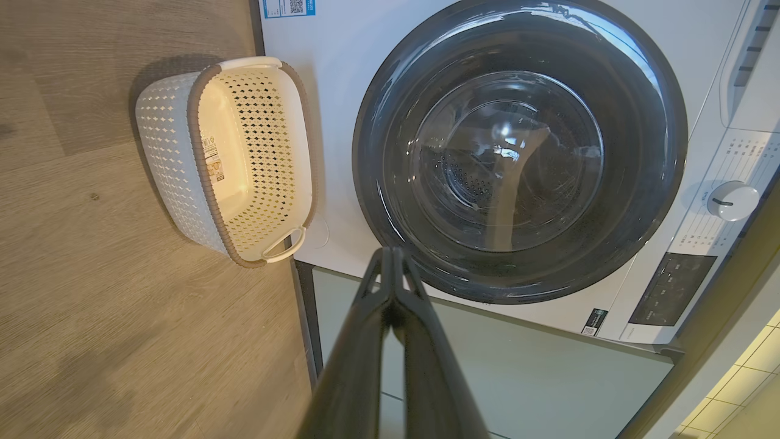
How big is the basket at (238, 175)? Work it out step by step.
Actual span ≈ 30.1 cm
Endpoints: (208, 67), (264, 264)
Span in the image = √((264 − 208)² + (264 − 67)²) = 205 px
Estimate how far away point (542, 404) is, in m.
0.725
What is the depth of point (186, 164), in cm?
35.2
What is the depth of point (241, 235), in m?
0.547
